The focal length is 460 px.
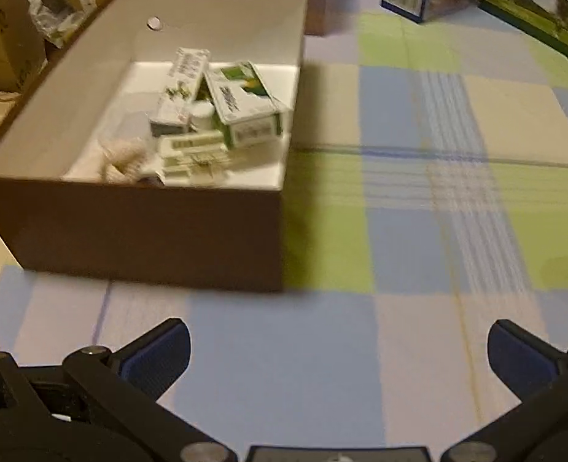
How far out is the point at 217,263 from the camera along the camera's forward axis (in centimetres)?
32.9

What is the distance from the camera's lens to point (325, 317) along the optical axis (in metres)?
0.345

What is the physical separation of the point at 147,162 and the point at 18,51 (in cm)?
92.7

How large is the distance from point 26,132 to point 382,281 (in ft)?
1.097

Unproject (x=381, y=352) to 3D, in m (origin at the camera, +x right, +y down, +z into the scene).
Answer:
(0.070, 0.090, 0.324)

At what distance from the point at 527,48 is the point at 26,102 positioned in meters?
0.713

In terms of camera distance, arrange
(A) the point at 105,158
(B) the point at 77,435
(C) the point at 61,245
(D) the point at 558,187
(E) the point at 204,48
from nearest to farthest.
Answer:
(B) the point at 77,435 < (C) the point at 61,245 < (A) the point at 105,158 < (D) the point at 558,187 < (E) the point at 204,48

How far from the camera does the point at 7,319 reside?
33.5 cm

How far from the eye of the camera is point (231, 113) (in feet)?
1.333

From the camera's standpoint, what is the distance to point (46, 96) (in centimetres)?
37.9

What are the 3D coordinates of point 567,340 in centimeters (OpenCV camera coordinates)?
(23.3, 9.4, 32.0)

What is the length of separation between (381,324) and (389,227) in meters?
0.102

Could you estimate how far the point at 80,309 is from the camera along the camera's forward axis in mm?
344

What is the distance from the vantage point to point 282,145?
447mm

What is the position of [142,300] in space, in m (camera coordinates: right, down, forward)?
(-0.114, 0.055, 0.352)

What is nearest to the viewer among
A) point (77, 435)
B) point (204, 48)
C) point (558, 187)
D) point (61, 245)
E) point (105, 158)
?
point (77, 435)

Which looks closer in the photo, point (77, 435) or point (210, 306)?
point (77, 435)

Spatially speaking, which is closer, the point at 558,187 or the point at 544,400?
the point at 544,400

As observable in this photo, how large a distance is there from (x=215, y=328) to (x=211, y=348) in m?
0.017

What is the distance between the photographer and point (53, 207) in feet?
0.962

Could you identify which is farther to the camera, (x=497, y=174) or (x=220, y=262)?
(x=497, y=174)

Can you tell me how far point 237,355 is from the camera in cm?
32.4

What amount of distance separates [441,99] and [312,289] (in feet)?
1.049
